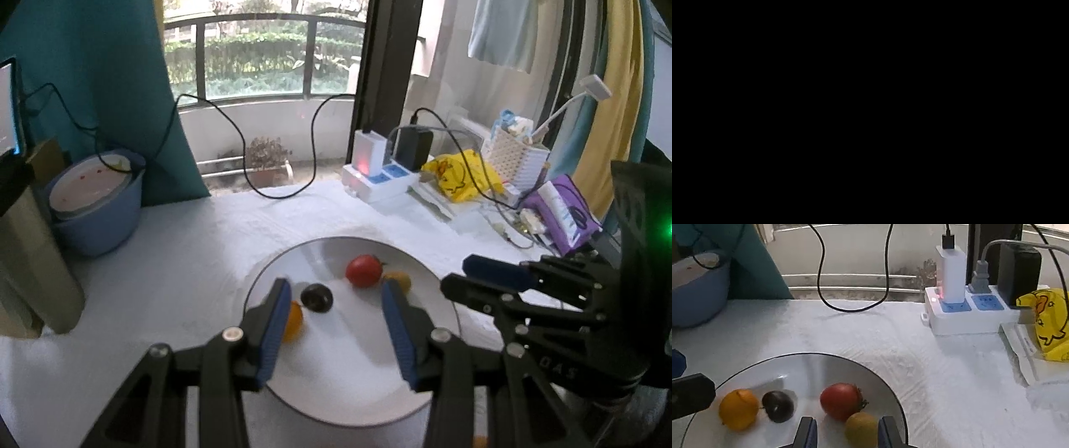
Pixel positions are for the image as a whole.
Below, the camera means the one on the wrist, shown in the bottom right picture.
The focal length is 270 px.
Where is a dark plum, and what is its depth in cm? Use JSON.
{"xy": [778, 407], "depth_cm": 20.6}
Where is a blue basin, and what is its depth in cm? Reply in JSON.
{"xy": [692, 293], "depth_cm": 32.2}
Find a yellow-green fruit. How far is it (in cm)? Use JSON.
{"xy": [861, 431], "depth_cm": 18.1}
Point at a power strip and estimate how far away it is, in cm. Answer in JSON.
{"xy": [964, 312], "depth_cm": 27.0}
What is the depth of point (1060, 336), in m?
0.19
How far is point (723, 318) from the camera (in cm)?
38.1
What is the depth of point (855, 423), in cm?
18.5
